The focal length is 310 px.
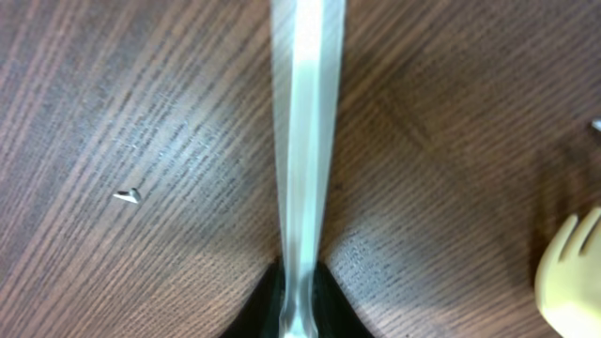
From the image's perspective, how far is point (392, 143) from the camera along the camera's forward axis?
0.264 ft

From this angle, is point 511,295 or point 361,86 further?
point 511,295

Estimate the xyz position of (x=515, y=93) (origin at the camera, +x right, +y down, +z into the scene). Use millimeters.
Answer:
(52, -19, 74)

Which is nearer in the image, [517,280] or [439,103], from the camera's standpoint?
[439,103]

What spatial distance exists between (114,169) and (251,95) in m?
0.047

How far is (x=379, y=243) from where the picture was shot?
0.094 meters

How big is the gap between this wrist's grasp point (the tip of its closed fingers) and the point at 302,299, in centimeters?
0.9

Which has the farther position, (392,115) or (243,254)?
(243,254)

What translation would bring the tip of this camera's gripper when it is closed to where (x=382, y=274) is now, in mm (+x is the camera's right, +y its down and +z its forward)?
(28, 0, 3)

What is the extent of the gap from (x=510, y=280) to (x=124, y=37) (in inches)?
5.17

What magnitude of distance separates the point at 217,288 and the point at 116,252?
1.40 inches

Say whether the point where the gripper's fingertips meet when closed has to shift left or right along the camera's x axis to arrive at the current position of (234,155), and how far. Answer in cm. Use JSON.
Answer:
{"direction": "left", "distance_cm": 1.7}

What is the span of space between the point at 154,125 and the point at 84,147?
2.3cm

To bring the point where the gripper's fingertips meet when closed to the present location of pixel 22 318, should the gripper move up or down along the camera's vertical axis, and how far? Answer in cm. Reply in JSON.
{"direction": "down", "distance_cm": 2.4}

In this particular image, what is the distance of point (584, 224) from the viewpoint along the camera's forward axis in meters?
0.085

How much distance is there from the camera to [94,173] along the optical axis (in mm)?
89

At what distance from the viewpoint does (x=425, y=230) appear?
0.299 feet

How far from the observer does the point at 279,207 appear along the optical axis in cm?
8.9

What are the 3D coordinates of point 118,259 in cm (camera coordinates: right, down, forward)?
(-6.1, 3.0, 10.2)

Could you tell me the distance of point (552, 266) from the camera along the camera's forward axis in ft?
0.292

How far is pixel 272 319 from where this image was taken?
64mm

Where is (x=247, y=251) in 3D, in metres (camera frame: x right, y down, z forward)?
(-0.017, 0.026, 0.098)

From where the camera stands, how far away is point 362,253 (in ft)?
0.313

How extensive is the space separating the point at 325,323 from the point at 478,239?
58 mm

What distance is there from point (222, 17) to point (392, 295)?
0.097 meters
